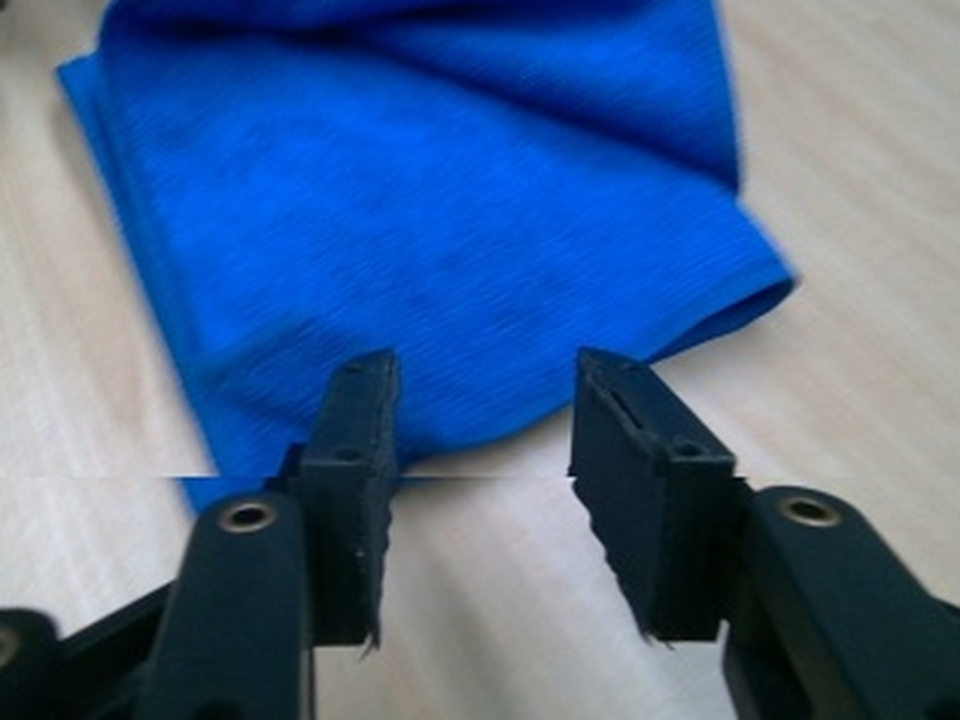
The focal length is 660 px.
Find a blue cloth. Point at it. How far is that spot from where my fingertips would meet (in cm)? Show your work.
Where the fingertips would meet: at (482, 393), depth ≈ 11.2 cm
Blue cloth: at (420, 171), depth ≈ 17.9 cm
Forward = object depth - fingertip depth = 17.9 - 11.2 = 6.7 cm
Right of the fingertips ≈ -1.1 cm
Down from the fingertips ≈ -5.6 cm
Distance = sqrt(forward^2 + right^2 + down^2) = sqrt(6.7^2 + (-1.1)^2 + (-5.6)^2) = 8.8 cm
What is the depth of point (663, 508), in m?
0.07
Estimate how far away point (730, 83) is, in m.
0.16
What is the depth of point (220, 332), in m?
0.15
